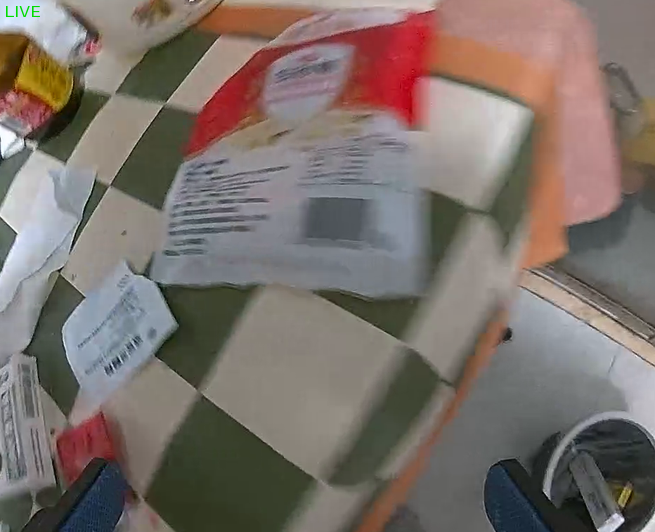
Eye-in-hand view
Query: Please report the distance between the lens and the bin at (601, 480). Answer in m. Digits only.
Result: 0.616
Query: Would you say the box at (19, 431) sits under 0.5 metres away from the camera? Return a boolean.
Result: true
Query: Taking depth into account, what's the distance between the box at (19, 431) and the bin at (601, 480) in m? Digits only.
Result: 0.871
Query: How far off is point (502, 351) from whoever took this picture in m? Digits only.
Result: 0.883
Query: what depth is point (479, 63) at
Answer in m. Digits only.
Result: 0.229
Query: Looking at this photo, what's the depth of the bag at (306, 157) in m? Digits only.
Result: 0.226
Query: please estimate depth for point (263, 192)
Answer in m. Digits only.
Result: 0.230
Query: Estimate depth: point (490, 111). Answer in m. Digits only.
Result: 0.216
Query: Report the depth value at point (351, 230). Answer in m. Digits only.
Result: 0.202
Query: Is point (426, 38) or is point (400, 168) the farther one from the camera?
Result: point (426, 38)
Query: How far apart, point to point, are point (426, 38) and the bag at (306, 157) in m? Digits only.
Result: 0.114
